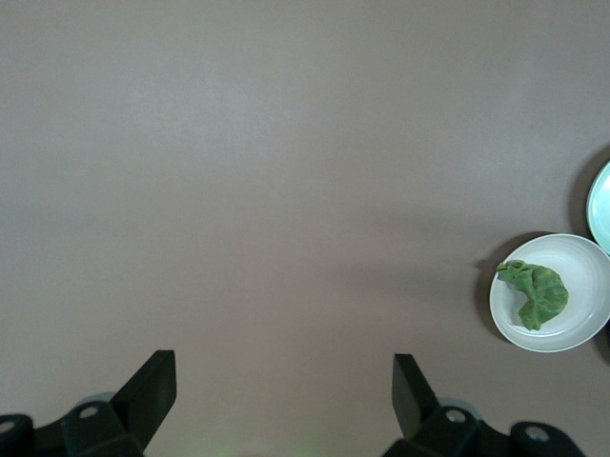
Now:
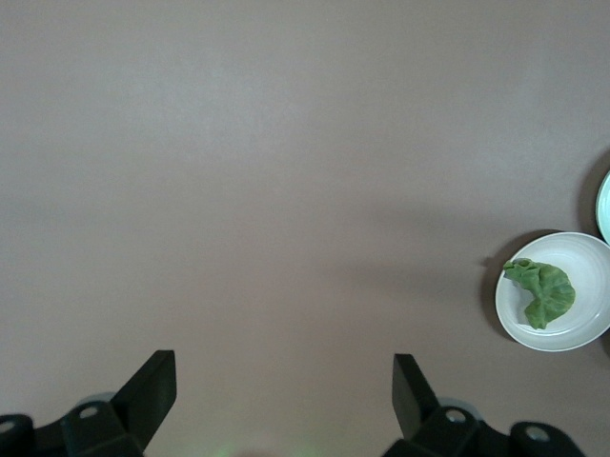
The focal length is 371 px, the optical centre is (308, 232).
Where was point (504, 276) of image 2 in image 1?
[498, 278]
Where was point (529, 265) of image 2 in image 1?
[522, 266]
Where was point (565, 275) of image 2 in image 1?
[558, 276]
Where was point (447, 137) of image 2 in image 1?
[439, 141]
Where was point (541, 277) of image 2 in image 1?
[535, 278]
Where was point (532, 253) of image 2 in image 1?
[525, 255]
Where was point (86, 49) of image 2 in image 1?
[84, 59]
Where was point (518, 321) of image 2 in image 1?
[513, 322]
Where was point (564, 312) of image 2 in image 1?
[558, 313]
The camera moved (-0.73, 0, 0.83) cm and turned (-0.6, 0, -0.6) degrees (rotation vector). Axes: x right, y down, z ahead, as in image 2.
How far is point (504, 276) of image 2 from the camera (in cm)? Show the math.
Same point in image 1: (498, 278)
Lens distortion: small
Corrected for the turn = (498, 278) rotated by (0.6, 0, 0.6) degrees = (497, 276)
Parallax in x = 497 - 504 = -7 px, too small to triangulate
Estimated depth ≈ 57.5 cm
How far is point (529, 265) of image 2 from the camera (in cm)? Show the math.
Same point in image 1: (522, 266)
Lens distortion: small
Corrected for the turn = (522, 266) rotated by (0.6, 0, 0.6) degrees = (521, 264)
Parallax in x = 521 - 529 = -8 px, too small to triangulate
Estimated depth ≈ 56.9 cm
